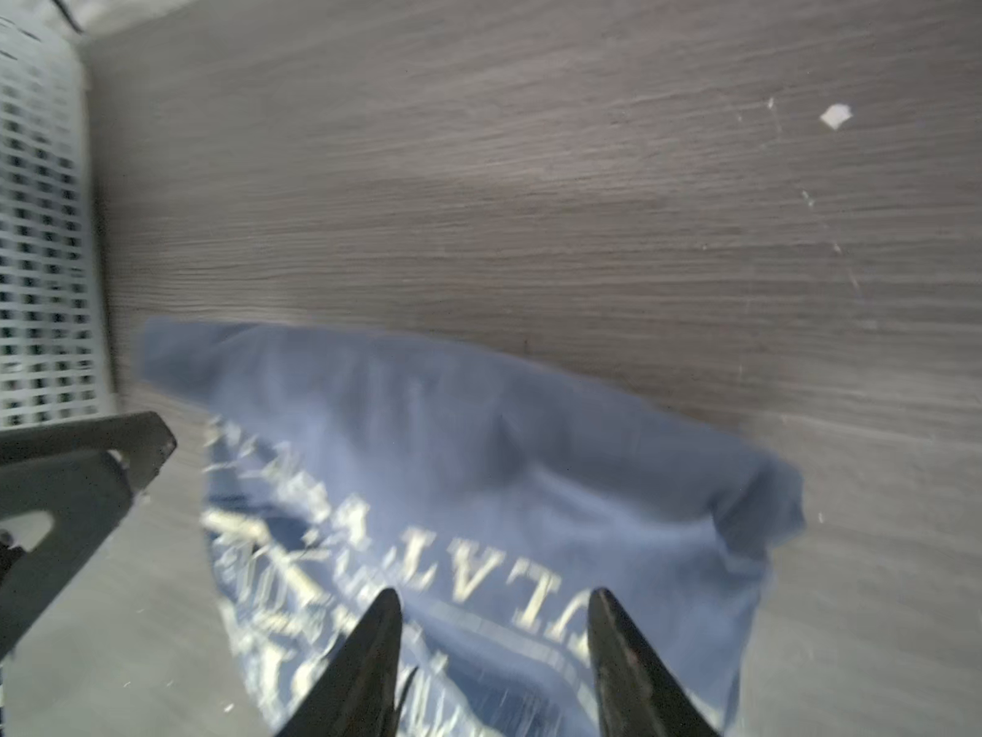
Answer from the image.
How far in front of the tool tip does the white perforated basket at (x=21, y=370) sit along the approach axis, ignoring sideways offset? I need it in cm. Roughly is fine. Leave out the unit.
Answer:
19
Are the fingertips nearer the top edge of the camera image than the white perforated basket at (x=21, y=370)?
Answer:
no
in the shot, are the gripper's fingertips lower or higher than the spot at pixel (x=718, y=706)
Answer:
higher
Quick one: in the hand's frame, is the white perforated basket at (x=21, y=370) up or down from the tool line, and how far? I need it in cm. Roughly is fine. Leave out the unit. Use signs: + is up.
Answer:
-4
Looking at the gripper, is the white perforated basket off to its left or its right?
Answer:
left
